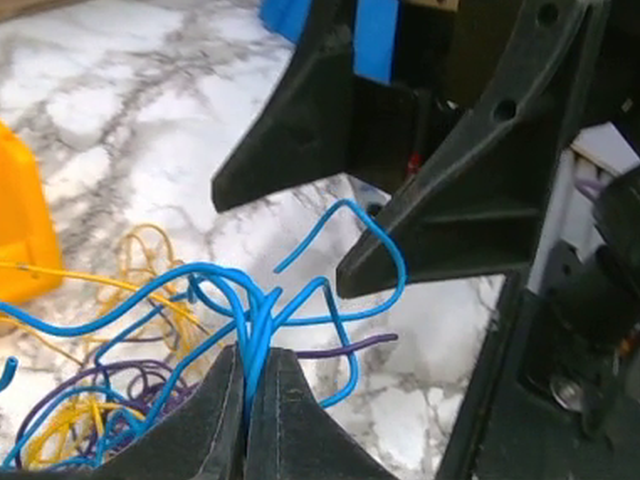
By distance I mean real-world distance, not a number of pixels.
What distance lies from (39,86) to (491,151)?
36.3cm

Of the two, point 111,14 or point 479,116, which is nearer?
point 479,116

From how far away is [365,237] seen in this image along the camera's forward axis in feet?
0.750

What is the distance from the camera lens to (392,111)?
307 millimetres

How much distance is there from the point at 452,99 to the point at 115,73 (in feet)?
1.097

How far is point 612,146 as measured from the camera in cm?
76.0

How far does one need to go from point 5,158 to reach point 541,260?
445 millimetres

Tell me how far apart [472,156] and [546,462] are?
0.269 m

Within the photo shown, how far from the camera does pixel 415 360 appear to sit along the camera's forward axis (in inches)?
17.10

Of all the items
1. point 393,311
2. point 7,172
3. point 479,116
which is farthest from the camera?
point 393,311

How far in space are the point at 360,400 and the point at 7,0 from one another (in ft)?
1.335

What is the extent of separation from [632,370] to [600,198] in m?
0.148

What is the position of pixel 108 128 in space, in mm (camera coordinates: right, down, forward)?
(-152, -80, 471)

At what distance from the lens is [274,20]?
0.679 metres

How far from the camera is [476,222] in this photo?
24.6cm

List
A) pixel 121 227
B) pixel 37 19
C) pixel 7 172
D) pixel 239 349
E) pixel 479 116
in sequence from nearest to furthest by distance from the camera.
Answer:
pixel 239 349 → pixel 479 116 → pixel 7 172 → pixel 121 227 → pixel 37 19

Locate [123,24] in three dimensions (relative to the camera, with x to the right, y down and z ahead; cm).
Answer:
(-17.2, -18.8, 57.8)

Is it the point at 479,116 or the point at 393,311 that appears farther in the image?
the point at 393,311

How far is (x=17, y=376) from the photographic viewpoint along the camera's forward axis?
0.312 metres

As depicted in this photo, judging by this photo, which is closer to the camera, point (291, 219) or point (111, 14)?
point (291, 219)

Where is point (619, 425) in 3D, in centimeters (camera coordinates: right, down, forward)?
(21.3, 13.3, 46.9)

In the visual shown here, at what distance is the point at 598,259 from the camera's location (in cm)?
49.4

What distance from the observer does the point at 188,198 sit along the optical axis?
455 mm
